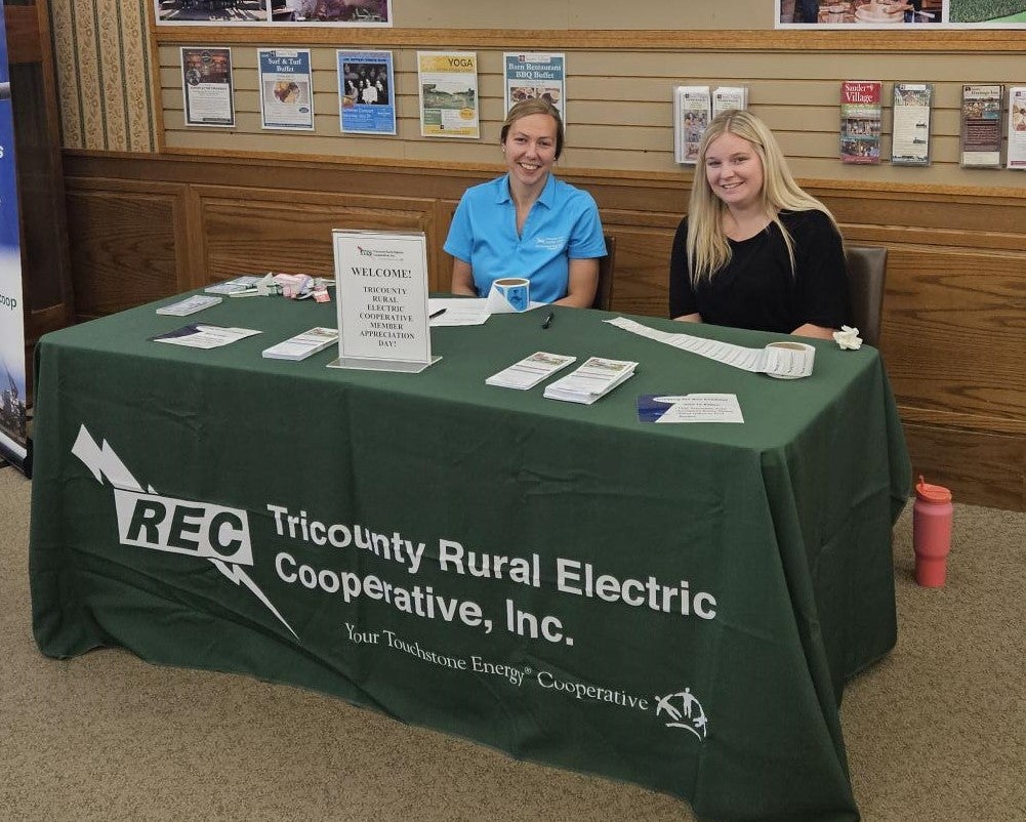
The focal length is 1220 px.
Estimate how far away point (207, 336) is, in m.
2.88
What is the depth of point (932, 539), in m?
3.28
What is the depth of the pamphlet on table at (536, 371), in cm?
254.7
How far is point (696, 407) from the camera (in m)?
2.31
